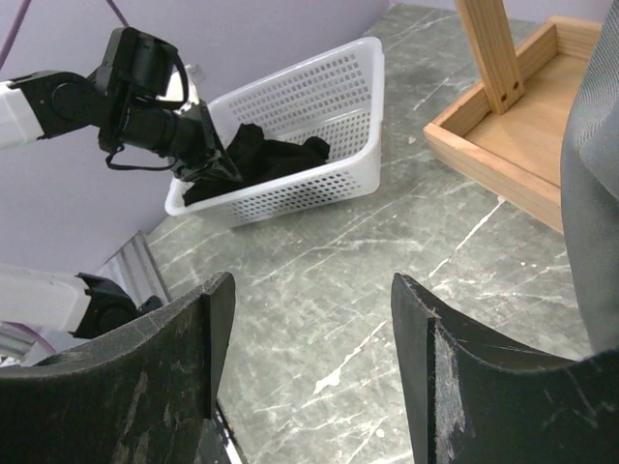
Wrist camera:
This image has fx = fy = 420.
> what is distance of the basket seen at (319,92) to the camera
Answer in a sentence.
The basket seen at (319,92) sits about 70.2 centimetres away.
> what is distance of the point at (120,112) to the camera
Answer in a sentence.
The point at (120,112) sits about 47.3 centimetres away.
> what is distance of the point at (466,366) to the camera
Answer in a sentence.
The point at (466,366) sits about 6.6 centimetres away.
> what is distance of the point at (32,25) to the camera
Answer in a sentence.
The point at (32,25) sits about 61.4 centimetres away.
> what is distance of the point at (423,65) to the camera
Answer in a sentence.
The point at (423,65) sits about 69.6 centimetres away.
> what is distance of the point at (419,245) to the camera
Answer in a sentence.
The point at (419,245) sits about 50.7 centimetres away.
> Kindly provide the distance between the point at (419,245) and the point at (360,382). Tell me briefly.
Somewhere around 17.6 centimetres.
